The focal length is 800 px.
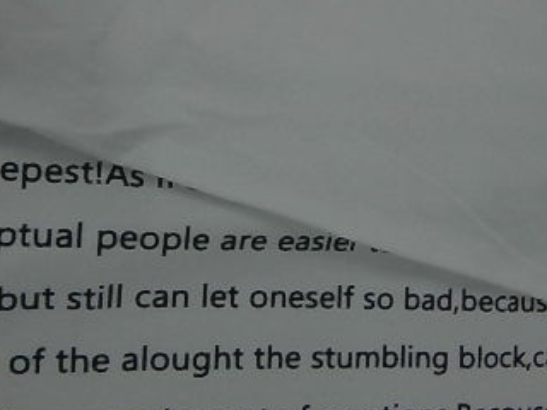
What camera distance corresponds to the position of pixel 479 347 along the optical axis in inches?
12.58

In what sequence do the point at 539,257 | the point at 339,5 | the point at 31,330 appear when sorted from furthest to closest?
the point at 539,257 > the point at 339,5 > the point at 31,330

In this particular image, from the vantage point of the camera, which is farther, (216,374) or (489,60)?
(489,60)

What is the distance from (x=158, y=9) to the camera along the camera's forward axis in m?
0.286

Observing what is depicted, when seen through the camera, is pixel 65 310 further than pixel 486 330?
No

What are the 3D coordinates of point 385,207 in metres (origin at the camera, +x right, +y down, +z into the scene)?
(0.044, 0.001, 0.309)

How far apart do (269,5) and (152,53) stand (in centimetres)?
4.8

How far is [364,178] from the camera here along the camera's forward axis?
1.008 feet

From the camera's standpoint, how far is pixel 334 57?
302 mm

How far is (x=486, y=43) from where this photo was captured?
318 mm

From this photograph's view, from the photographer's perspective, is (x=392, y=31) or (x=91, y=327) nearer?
(x=91, y=327)

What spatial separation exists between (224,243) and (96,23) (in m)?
0.092

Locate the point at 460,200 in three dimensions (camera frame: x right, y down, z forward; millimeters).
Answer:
(75, -2, 318)

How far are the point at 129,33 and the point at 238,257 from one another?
9.0 centimetres

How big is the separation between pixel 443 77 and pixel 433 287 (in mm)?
84

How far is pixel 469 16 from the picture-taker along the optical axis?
0.316m

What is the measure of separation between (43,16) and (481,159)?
0.580 feet

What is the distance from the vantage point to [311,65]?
0.301 m

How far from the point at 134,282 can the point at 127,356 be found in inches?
1.02

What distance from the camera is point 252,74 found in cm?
29.5

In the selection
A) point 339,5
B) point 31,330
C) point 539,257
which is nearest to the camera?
point 31,330

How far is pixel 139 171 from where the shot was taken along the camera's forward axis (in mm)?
287

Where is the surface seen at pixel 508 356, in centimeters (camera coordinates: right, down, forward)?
(9.5, 6.1, 32.3)
